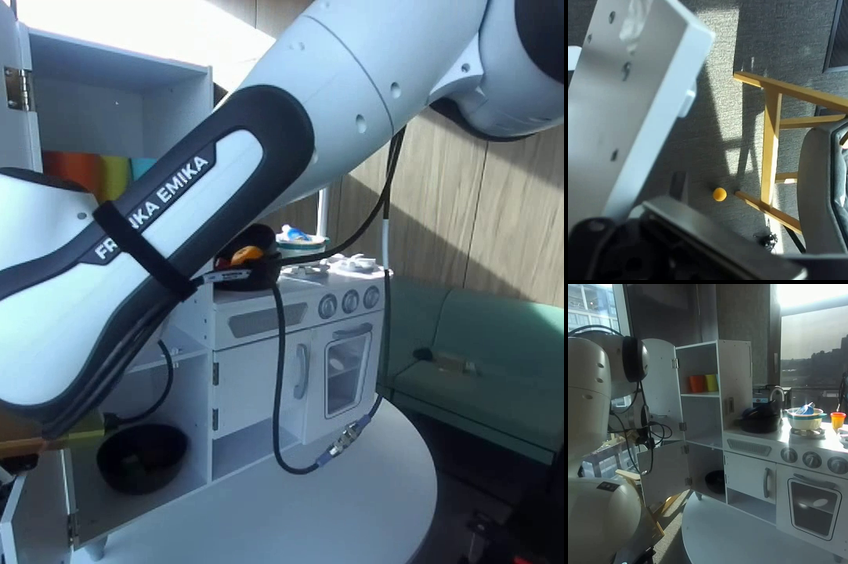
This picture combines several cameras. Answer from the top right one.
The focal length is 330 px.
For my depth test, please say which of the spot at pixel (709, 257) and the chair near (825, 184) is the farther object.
the chair near (825, 184)
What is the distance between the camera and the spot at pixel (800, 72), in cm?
about 160.9 centimeters
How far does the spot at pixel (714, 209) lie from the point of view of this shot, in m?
about 1.924 meters
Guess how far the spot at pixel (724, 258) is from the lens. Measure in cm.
about 8.2 centimeters
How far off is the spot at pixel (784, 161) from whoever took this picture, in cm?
about 187.1 centimeters
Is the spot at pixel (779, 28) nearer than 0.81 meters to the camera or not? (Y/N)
N
